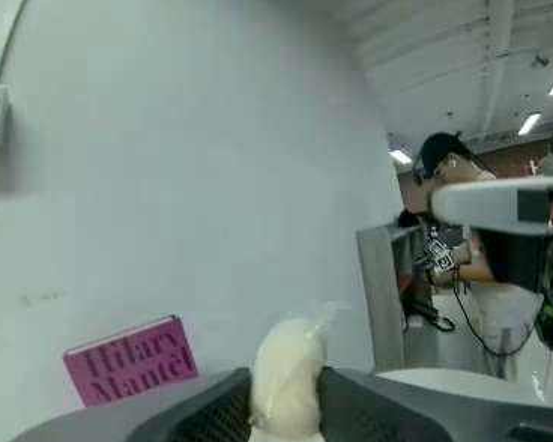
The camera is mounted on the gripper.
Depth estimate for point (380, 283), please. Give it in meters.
0.784
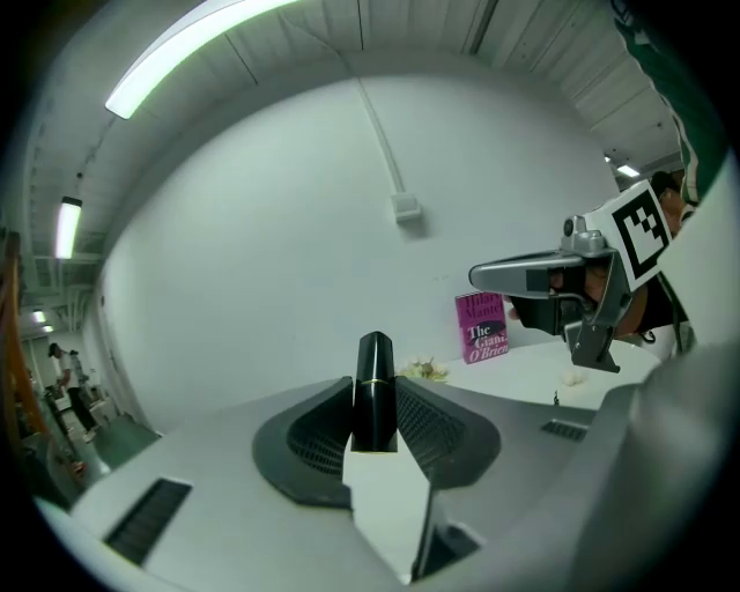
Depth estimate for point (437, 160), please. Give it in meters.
0.535
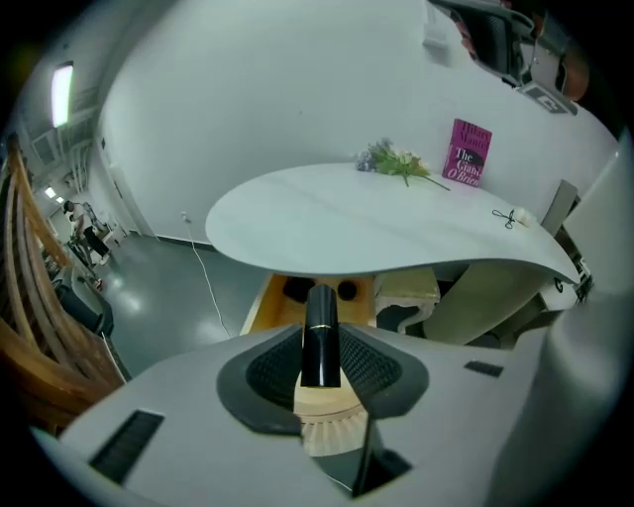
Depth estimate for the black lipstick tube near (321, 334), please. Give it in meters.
0.108
